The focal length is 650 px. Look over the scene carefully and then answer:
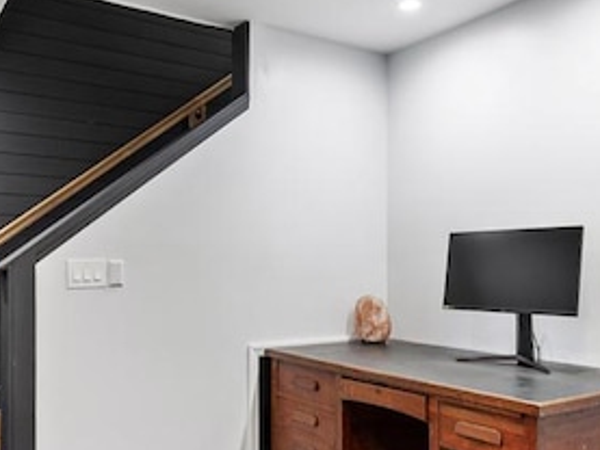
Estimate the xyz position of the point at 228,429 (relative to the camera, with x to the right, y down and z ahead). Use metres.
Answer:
(-0.36, 1.02, 3.15)

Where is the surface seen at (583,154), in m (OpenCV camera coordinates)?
(1.20, -0.29, 2.90)

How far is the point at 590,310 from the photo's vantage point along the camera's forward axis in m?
2.83

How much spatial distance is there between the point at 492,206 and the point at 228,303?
1381mm

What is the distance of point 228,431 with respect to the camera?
3.14m

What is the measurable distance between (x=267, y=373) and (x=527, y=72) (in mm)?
1920

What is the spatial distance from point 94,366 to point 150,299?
1.30 ft

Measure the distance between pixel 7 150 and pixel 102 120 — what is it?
1.98 feet

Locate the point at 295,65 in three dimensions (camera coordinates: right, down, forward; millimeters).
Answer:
(-38, -846, 3528)

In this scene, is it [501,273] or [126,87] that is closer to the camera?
[501,273]

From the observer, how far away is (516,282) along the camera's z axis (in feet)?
9.20

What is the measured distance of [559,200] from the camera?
9.79 feet

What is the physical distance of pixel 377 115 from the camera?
384 cm

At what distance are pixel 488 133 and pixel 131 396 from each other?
214 cm

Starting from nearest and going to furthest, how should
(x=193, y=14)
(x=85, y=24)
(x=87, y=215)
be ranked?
(x=87, y=215), (x=193, y=14), (x=85, y=24)

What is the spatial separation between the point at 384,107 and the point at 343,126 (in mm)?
337

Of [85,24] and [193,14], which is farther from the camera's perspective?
[85,24]

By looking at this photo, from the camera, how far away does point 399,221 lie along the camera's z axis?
375 cm

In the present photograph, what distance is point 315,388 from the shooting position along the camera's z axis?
9.80 feet

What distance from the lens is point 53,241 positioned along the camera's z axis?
106 inches

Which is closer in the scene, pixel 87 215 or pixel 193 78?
pixel 87 215

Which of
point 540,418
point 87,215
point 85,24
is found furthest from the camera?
point 85,24

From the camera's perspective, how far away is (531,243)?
279 cm
